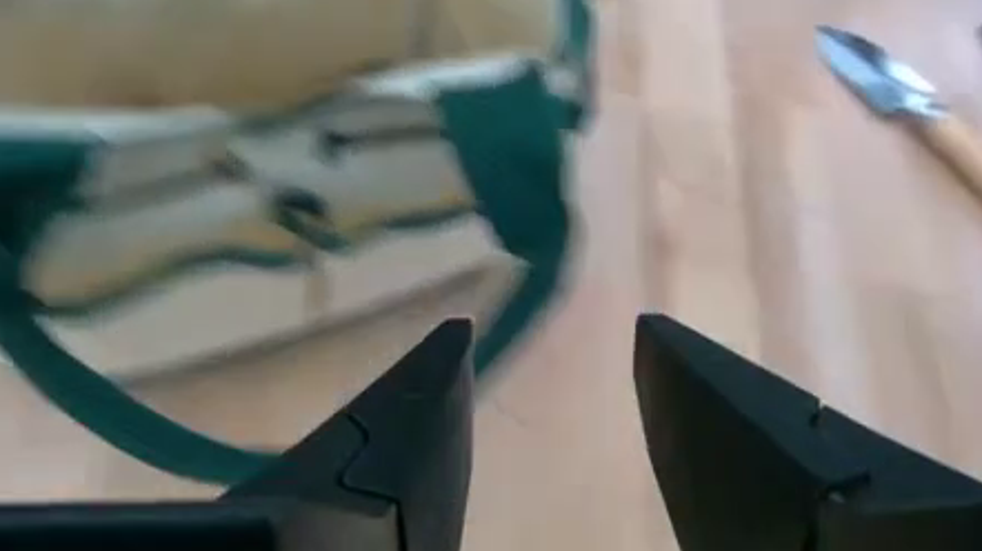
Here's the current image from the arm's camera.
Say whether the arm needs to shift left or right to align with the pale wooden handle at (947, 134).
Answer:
right
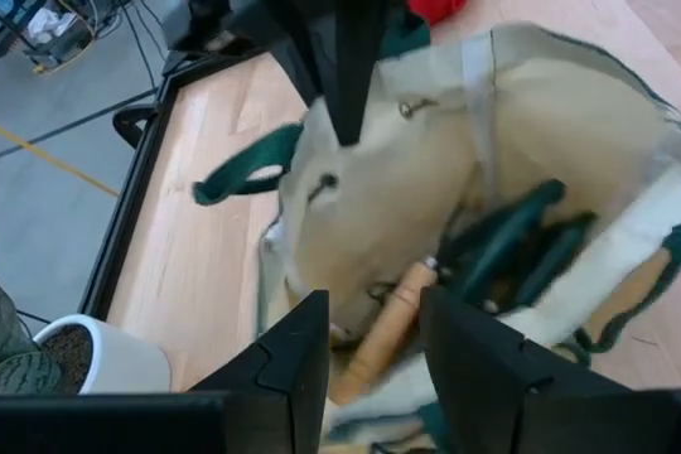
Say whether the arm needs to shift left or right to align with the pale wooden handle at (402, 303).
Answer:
right
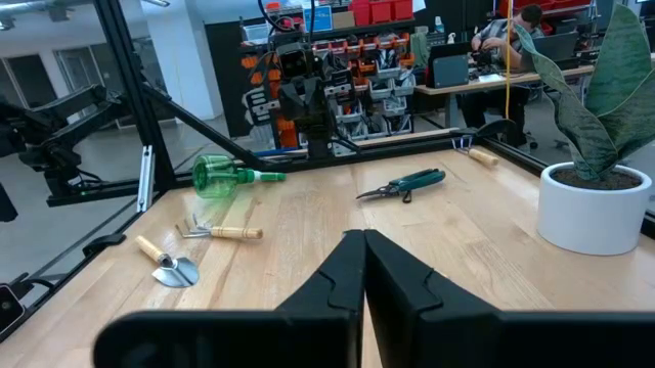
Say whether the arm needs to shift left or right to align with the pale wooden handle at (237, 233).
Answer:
left
